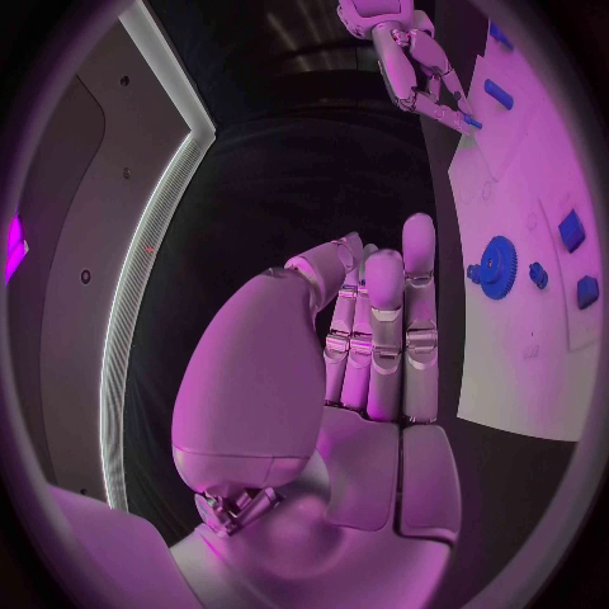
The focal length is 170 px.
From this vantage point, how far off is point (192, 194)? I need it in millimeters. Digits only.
1101

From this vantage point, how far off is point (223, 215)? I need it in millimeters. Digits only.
902

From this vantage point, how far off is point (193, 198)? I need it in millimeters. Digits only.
1076

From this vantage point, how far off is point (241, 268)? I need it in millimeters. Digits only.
773

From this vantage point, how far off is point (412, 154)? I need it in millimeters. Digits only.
652

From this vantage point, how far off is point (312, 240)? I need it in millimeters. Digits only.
698

